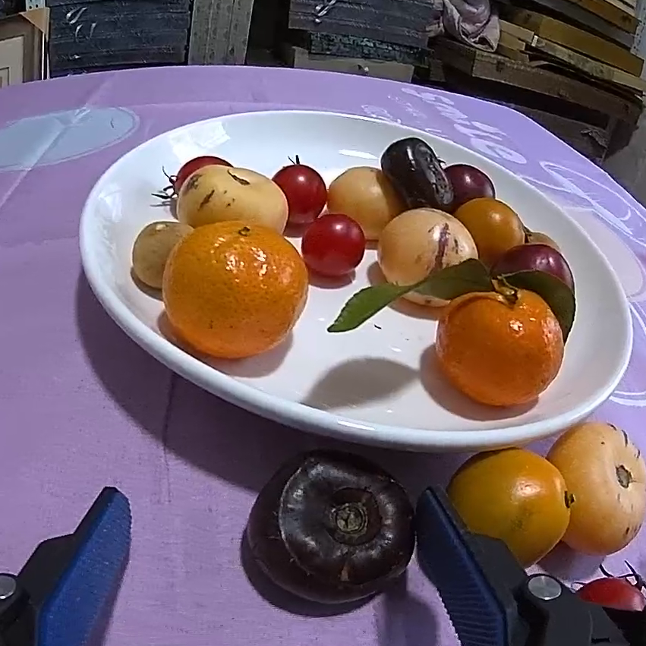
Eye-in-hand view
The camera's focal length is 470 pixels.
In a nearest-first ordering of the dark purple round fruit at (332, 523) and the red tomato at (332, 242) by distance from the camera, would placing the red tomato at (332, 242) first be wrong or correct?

wrong

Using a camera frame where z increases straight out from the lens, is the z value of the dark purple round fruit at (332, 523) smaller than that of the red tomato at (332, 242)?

yes

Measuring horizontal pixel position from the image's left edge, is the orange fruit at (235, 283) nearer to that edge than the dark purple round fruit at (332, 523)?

yes

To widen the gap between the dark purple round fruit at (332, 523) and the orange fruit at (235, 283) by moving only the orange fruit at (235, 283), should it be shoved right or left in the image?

left

